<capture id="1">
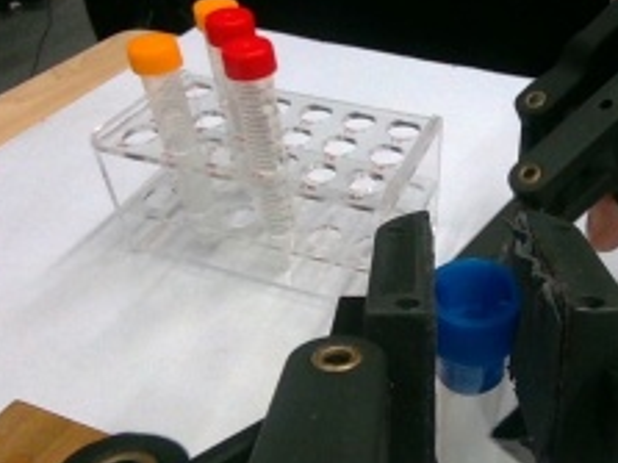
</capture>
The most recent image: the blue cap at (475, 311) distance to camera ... 87 mm
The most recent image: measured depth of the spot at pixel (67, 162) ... 433 mm
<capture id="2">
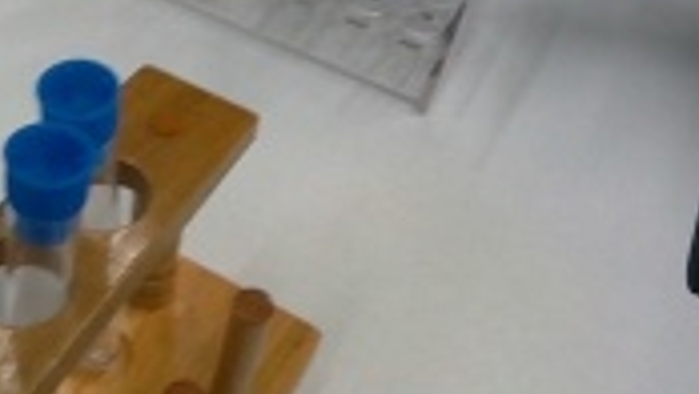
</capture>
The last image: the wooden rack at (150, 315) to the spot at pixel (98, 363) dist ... 23 mm
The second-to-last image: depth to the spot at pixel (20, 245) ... 369 mm
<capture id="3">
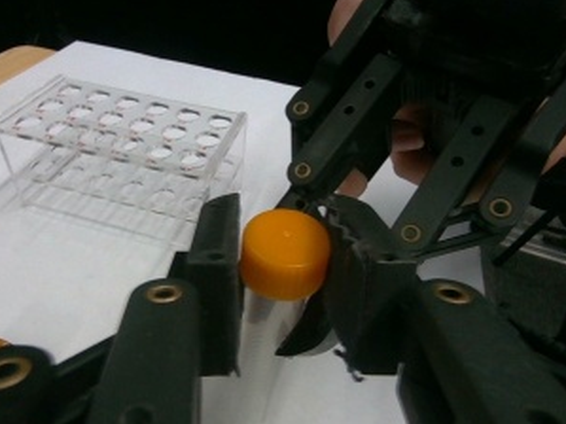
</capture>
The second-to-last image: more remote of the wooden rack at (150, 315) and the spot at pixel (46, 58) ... the spot at pixel (46, 58)
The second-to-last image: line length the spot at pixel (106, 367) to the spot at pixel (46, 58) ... 157 mm
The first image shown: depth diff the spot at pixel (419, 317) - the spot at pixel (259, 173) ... -209 mm
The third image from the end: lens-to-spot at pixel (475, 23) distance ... 906 mm
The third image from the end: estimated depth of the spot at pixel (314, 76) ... 497 mm
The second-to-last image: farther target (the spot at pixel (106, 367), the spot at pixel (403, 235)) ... the spot at pixel (403, 235)
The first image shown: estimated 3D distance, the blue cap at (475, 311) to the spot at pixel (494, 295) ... 4 mm
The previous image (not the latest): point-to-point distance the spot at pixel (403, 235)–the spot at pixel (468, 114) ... 79 mm
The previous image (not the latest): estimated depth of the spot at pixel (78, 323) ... 171 mm
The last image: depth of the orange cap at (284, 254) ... 97 mm
